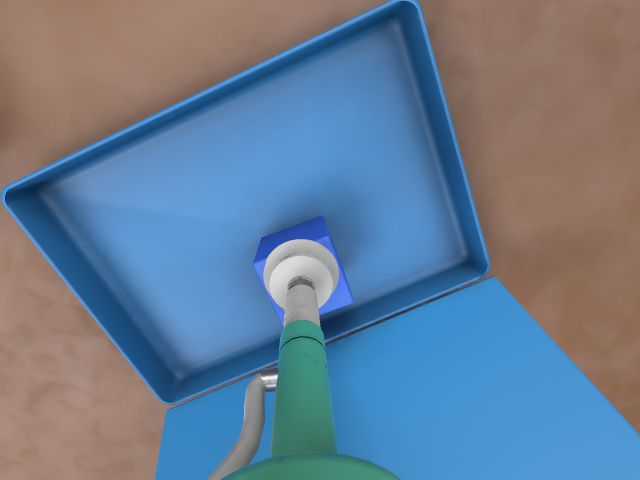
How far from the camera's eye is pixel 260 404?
9.9 cm

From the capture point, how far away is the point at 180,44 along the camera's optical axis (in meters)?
0.192

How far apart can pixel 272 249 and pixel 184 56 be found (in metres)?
0.128

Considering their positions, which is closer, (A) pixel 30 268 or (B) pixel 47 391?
(A) pixel 30 268

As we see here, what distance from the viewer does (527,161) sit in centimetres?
23.0

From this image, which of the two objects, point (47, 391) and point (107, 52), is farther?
point (47, 391)

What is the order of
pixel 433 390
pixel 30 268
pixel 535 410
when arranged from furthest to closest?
1. pixel 30 268
2. pixel 433 390
3. pixel 535 410

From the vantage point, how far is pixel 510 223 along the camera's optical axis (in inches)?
9.65

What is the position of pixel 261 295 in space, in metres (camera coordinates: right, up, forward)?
(-0.045, -0.043, 0.246)

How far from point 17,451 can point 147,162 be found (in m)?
0.290

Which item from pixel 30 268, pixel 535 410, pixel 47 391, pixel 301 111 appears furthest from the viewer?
pixel 47 391

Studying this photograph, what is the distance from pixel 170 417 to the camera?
0.770 ft

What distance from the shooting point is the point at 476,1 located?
19.6 centimetres

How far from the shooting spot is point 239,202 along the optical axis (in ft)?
0.729

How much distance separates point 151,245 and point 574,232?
320 millimetres

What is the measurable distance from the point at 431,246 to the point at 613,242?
15.1 cm

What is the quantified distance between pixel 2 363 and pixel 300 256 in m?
0.268

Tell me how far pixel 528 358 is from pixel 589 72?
19.2 centimetres

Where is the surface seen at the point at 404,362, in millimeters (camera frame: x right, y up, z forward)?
(53, -77, 203)

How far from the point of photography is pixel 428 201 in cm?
23.2

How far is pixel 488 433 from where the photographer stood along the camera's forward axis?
0.532 ft

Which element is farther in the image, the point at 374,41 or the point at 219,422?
the point at 219,422

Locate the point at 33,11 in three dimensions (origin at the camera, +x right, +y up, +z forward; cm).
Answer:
(-16.3, 13.0, 18.2)
